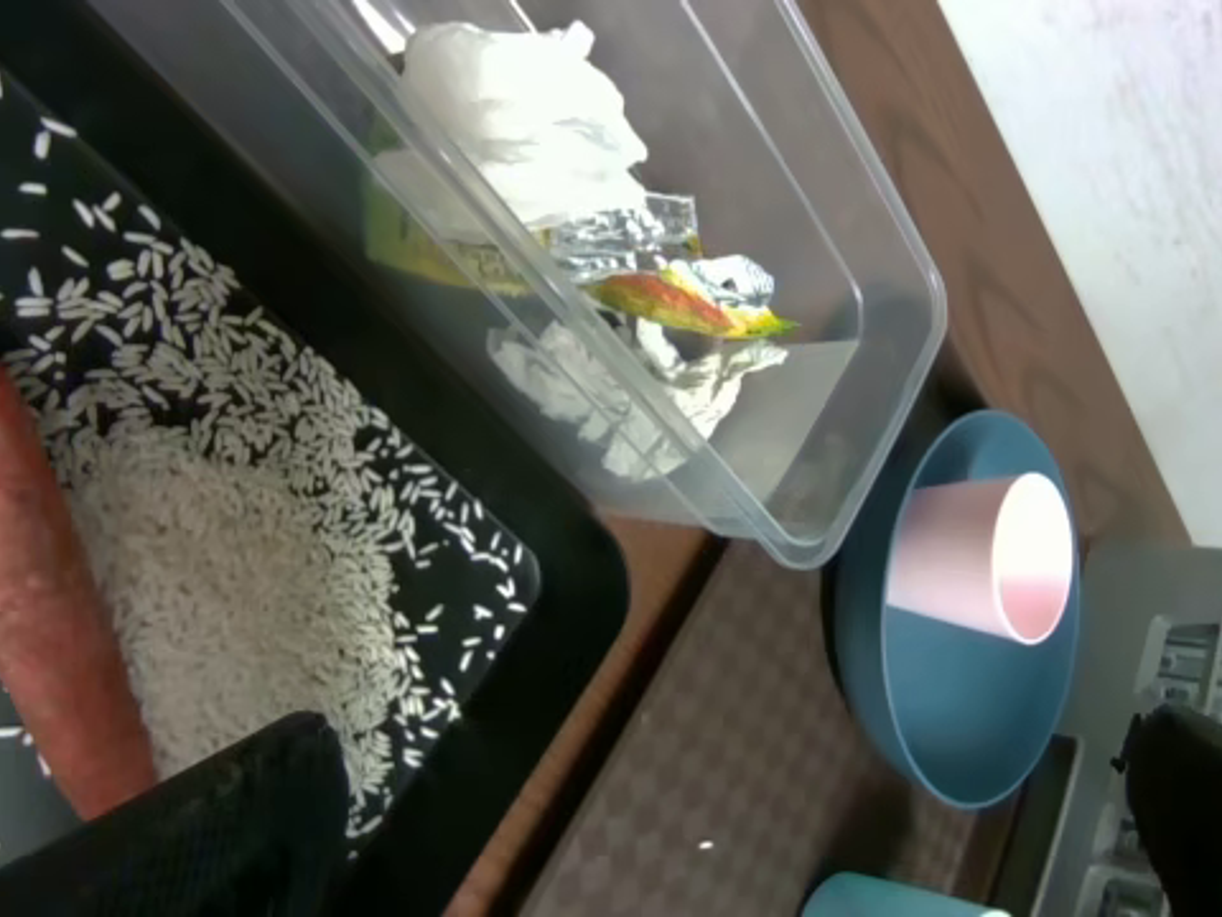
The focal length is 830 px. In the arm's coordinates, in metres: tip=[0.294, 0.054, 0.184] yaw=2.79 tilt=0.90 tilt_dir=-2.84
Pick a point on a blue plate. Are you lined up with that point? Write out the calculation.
Blue plate: pixel (958, 696)
Spot straight below the gripper: (242, 599)
Error right in the picture ≈ 0.362 m
Error up in the picture ≈ -0.083 m
Picture right, in the arm's axes = (cos(yaw), sin(yaw)) = (cos(2.79), sin(2.79)) = (-0.939, 0.344)
Picture up, in the arm's axes = (-sin(yaw), cos(yaw)) = (-0.344, -0.939)
Move = error right * picture right + error up * picture up = 0.362 * (-0.939, 0.344) + (-0.083) * (-0.344, -0.939) = (-0.311, 0.202) m
Target = tip + move = (0.294, 0.054) + (-0.311, 0.202) = (-0.017, 0.256) m
Length of the move = sqrt((-0.311)^2 + 0.202^2) = 0.371 m
Lined up (within 0.02 m)? 0.371 >= 0.02, so no
